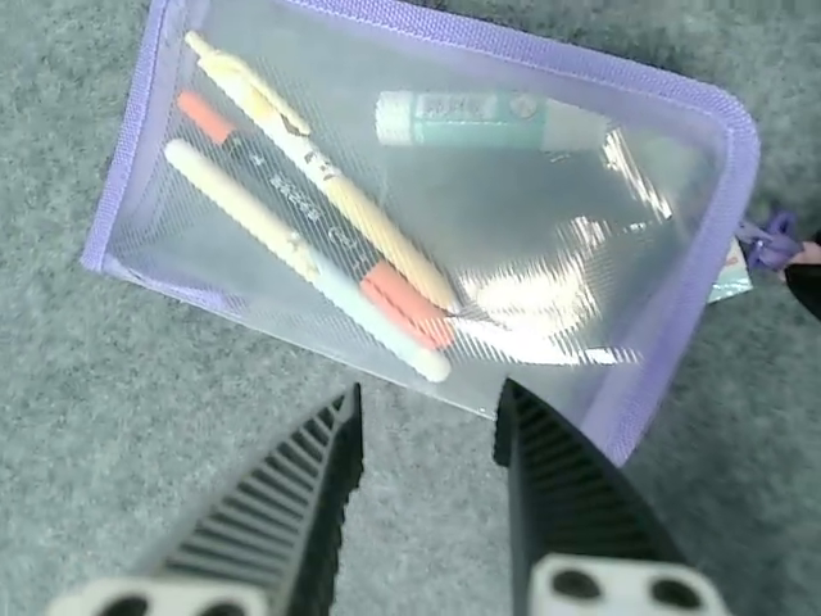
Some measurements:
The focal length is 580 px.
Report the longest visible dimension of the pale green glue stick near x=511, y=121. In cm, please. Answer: 8.8 centimeters.
